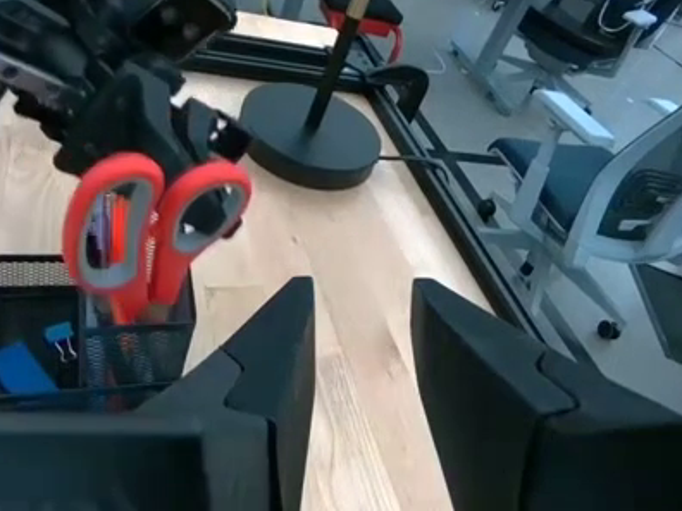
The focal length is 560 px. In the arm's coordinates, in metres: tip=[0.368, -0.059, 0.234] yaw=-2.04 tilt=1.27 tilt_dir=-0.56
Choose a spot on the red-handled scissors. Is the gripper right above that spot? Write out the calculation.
Red-handled scissors: pixel (152, 227)
Where the gripper would land: below the picture
Error right in the picture ≈ -0.053 m
Error up in the picture ≈ 0.111 m
Picture right, in the arm's axes = (cos(yaw), sin(yaw)) = (cos(-2.04), sin(-2.04)) = (-0.452, -0.892)
Picture up, in the arm's axes = (-sin(yaw), cos(yaw)) = (0.892, -0.452)
Move = error right * picture right + error up * picture up = -0.053 * (-0.452, -0.892) + 0.111 * (0.892, -0.452) = (0.123, -0.003) m
Goal = tip + move = (0.368, -0.059) + (0.123, -0.003) = (0.491, -0.062) m
Distance to move = sqrt(0.123^2 + (-0.003)^2) = 0.123 m
Lined up (within 0.02 m)? 0.123 >= 0.02, so no
